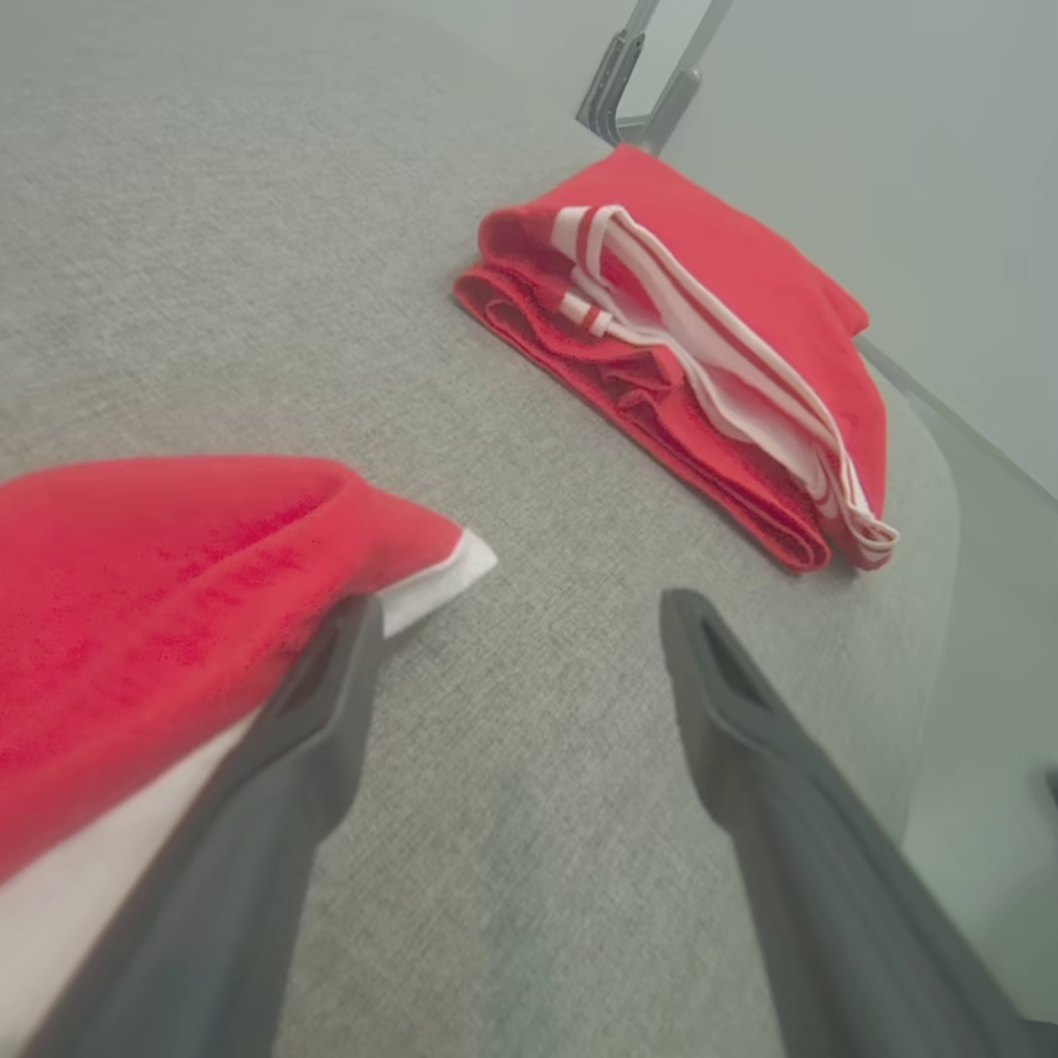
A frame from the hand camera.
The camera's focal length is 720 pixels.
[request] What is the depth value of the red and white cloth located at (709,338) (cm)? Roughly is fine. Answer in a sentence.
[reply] That's 24 cm.
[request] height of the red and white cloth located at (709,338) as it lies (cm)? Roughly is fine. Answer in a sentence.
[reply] Its top is 5 cm up.
